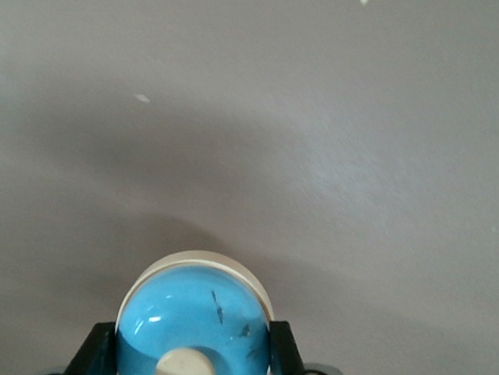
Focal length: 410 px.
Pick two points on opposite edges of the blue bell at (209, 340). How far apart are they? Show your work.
Physical size: about 5.3 cm
Opposite edges: (117, 340), (267, 340)
Size in pixels = 267 - 117 = 150 px
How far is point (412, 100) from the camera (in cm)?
21.7
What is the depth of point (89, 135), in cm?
22.7
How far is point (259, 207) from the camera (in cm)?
22.6
